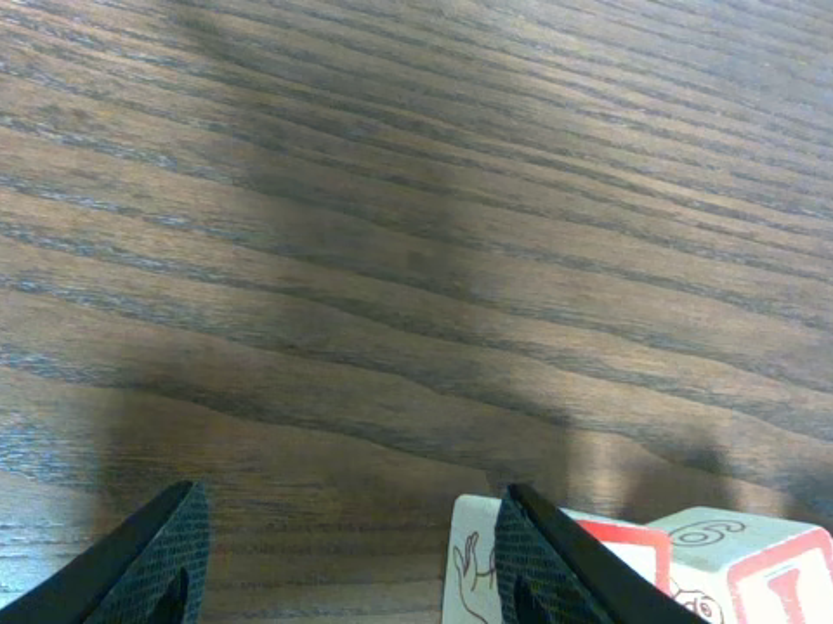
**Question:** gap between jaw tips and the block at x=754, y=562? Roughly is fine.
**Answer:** Approximately 81 mm.

